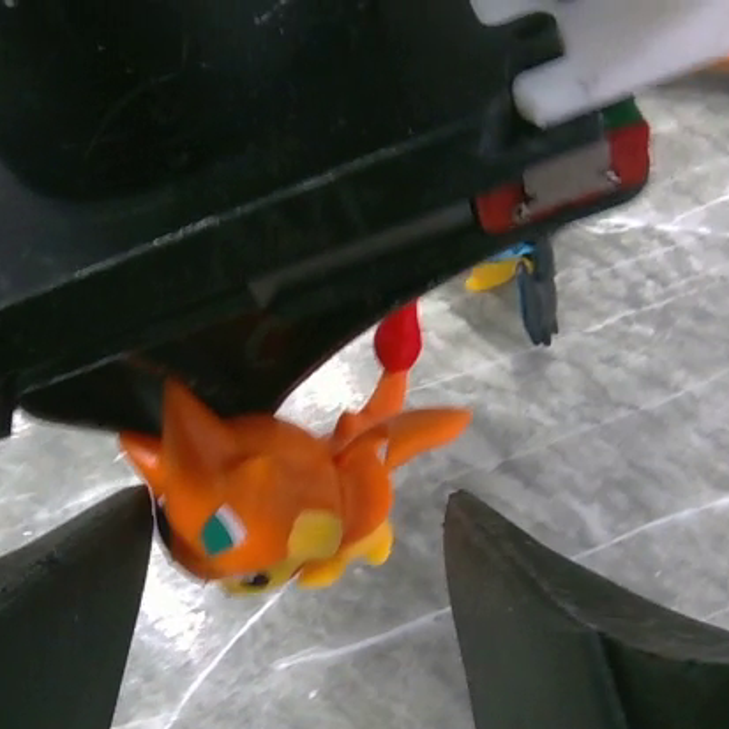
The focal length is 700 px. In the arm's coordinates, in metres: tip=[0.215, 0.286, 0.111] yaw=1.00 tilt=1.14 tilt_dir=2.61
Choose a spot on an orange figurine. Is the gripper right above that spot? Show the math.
Orange figurine: at (270, 502)
Spot straight below the gripper: (292, 506)
Offset right in the picture ~ -0.002 m
Offset up in the picture ~ -0.001 m
Picture right, in the arm's axes = (cos(yaw), sin(yaw)) = (cos(1.00), sin(1.00)) = (0.540, 0.841)
Picture up, in the arm's axes = (-sin(yaw), cos(yaw)) = (-0.841, 0.540)
Move = offset right * picture right + offset up * picture up = -0.002 * (0.540, 0.841) + (-0.001) * (-0.841, 0.540) = (0.000, -0.002) m
Target = tip + move = (0.215, 0.286) + (0.000, -0.002) = (0.215, 0.284) m
Length of the move = sqrt(0.000**2 + (-0.002)**2) = 0.002 m
Lined up (within 0.02 m)? 0.002 < 0.02, so yes
